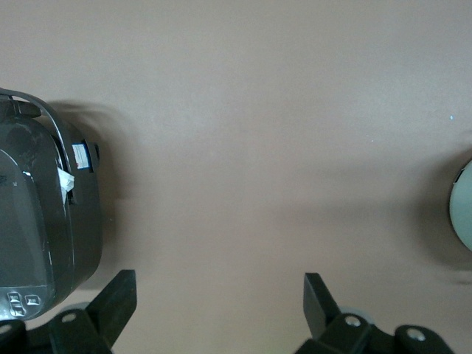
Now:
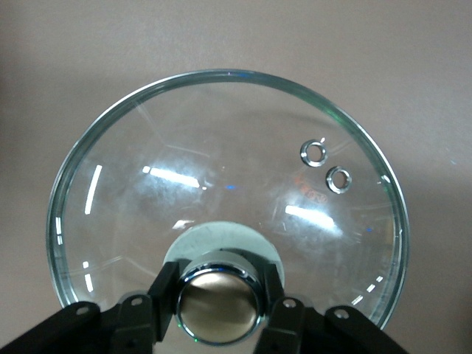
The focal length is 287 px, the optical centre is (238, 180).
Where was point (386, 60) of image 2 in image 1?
[323, 105]
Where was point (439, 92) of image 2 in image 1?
[352, 111]
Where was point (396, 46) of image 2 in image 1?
[325, 97]
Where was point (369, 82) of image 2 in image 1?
[318, 116]
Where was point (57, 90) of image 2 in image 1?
[168, 168]
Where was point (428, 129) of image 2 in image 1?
[354, 128]
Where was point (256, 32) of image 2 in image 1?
[259, 111]
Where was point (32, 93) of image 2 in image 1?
[155, 173]
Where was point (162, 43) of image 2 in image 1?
[216, 129]
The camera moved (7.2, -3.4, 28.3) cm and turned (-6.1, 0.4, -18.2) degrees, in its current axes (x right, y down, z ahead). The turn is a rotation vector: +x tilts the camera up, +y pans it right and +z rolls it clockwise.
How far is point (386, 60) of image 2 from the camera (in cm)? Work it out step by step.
In image 1: (323, 105)
Lens distortion: small
With the camera's turn undone = (323, 105) rotated by (6.1, -0.4, 18.2) degrees = (348, 103)
Disparity in y = 103 - 60 = 43 px
Pixels from centre = 103 - 180 = -77 px
Depth = (focal length * move down - pixels from centre * move ahead) / disparity = (287 * (-3.4) - (-77) * 28.3) / 43 = (-975.8 - (-2179.1)) / 43 = 1203.3 / 43 = 28.0 cm
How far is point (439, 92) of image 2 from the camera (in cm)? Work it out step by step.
In image 1: (352, 111)
Lens distortion: small
With the camera's turn undone = (352, 111) rotated by (6.1, -0.4, 18.2) degrees = (374, 119)
Disparity in x = 374 - 439 = -65 px
Pixels from centre = 374 - 238 = 136 px
Depth = (focal length * move right - pixels from centre * move ahead) / disparity = (287 * 7.2 - 136 * 28.3) / (-65) = (2066.4 - 3848.8) / (-65) = -1782.4 / (-65) = 27.4 cm
